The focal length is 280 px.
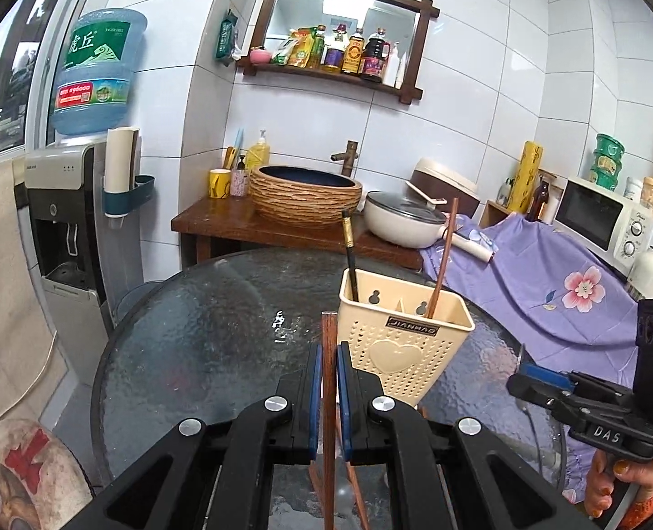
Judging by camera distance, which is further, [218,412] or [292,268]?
[292,268]

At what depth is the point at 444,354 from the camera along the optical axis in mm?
268

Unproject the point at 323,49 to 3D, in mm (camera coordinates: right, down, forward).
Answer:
(-15, -864, 868)

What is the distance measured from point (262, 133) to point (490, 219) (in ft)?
3.771

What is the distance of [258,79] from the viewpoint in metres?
0.973

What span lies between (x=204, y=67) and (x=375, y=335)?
3.057 ft

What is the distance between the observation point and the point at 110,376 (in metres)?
0.265

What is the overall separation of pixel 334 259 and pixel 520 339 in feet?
1.990

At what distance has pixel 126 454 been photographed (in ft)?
0.613

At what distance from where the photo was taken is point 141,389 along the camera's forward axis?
26.9 cm

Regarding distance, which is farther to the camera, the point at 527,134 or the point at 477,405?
the point at 527,134

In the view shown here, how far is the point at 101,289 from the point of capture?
633 millimetres

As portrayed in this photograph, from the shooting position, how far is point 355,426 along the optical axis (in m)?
0.062

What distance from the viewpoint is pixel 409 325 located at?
0.257 m

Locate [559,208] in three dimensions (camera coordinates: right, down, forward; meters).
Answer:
(0.965, -0.252, 0.839)

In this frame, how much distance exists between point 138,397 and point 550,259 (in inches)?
46.49

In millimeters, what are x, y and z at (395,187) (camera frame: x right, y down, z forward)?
(314, -356, 1210)

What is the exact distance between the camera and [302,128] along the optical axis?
1084 mm

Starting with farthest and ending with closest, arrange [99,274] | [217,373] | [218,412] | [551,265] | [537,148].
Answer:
[537,148] → [551,265] → [99,274] → [217,373] → [218,412]

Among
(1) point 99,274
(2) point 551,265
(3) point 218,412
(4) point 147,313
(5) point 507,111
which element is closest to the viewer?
(3) point 218,412

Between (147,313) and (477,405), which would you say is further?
(147,313)

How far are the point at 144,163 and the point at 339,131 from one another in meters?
0.780

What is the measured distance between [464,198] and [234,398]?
1.048 metres
